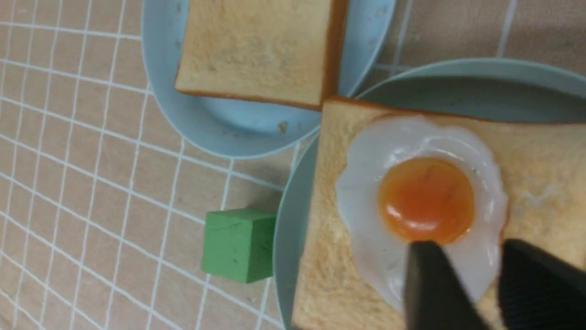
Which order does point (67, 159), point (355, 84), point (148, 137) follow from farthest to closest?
1. point (67, 159)
2. point (148, 137)
3. point (355, 84)

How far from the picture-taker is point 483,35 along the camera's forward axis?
0.192 meters

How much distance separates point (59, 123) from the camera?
39.0 centimetres

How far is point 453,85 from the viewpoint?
18.9cm

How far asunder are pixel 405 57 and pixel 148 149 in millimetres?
206

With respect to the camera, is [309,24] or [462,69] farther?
[309,24]

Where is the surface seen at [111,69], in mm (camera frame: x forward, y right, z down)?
(346, -157, -85)

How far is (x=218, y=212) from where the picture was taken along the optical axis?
0.242m

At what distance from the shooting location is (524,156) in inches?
6.35

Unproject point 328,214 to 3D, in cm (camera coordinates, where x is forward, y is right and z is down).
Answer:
(20.0, 1.3, 2.0)

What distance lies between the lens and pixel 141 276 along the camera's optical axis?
0.323m

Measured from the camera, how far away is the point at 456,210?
0.543 ft

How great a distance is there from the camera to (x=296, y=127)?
9.48 inches

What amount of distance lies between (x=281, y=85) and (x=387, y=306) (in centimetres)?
12.7

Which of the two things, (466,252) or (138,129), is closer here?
(466,252)

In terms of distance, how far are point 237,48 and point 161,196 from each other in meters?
0.130

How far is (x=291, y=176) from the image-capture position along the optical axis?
0.223 metres

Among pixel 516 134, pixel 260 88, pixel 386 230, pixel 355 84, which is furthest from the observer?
pixel 260 88

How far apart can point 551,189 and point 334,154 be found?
0.088m

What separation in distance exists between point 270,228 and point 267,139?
0.053m

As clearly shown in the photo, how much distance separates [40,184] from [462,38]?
0.398 metres

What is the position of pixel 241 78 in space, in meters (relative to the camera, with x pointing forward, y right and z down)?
(0.246, -0.036, -0.056)

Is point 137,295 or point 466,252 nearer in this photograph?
point 466,252
